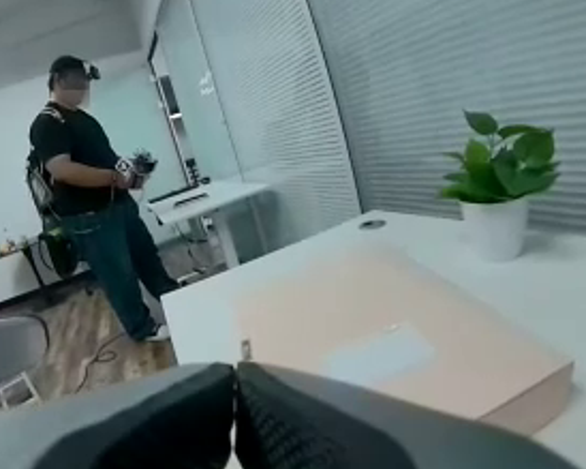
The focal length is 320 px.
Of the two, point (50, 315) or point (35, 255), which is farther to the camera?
point (35, 255)

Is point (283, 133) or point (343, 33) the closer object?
point (343, 33)

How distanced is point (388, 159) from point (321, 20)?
497 millimetres

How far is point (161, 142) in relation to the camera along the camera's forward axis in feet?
11.641

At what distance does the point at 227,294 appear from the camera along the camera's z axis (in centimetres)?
60.1

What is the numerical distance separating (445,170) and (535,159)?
41.7cm

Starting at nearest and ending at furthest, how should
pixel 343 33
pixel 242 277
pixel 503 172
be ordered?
pixel 503 172
pixel 242 277
pixel 343 33

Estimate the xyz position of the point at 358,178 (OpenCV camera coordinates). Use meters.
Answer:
(0.228, -0.189, 1.112)

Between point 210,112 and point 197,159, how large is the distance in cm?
81.1

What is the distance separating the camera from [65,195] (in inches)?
52.98

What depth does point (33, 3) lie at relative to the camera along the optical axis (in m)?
2.462

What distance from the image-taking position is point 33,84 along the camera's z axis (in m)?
2.786

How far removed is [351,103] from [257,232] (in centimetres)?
132.4

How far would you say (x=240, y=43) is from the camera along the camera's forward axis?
141.5 centimetres

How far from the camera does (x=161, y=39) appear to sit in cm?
253.9

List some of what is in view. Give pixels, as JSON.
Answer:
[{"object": "tan box", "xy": [405, 339]}]

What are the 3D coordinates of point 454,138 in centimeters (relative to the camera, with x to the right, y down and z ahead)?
(39.9, -22.6, 74.7)

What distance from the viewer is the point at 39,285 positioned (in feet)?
10.219
